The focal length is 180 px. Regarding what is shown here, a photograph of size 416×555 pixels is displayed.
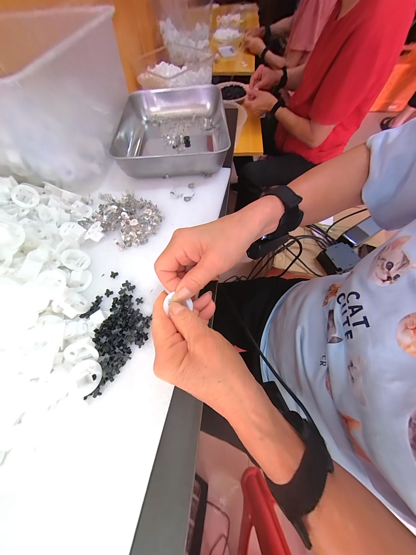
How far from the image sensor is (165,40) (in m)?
1.065

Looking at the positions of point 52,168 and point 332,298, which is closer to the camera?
point 332,298

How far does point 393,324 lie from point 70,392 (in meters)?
0.330

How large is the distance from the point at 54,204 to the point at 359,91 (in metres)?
0.920

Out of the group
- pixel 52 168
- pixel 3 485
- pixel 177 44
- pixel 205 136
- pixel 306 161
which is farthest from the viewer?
pixel 177 44

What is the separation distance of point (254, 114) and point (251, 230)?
0.833 metres

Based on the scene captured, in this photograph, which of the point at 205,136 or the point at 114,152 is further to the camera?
the point at 205,136

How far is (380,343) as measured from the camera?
0.569 feet

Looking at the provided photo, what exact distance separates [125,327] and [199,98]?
49.3cm

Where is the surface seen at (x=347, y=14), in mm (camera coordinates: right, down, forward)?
(363, -686, 461)

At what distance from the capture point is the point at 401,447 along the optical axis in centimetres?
13.9

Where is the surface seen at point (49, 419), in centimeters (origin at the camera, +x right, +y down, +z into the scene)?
(-15.6, 14.0, 17.4)

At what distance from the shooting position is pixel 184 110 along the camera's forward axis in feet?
1.315

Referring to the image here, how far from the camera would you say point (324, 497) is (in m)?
0.128

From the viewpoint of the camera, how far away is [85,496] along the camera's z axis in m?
0.162

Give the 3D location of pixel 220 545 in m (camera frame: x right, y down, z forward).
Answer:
(0.040, 0.885, 0.583)

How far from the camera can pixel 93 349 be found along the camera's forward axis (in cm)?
19.3

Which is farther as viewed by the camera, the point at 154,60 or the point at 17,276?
the point at 154,60

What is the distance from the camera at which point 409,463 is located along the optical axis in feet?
0.439

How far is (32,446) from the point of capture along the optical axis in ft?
0.550

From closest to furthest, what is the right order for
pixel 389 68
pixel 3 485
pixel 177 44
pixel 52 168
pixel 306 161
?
1. pixel 3 485
2. pixel 52 168
3. pixel 389 68
4. pixel 306 161
5. pixel 177 44

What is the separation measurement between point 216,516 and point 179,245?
1.093 metres

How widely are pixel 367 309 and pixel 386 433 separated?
4.28 inches
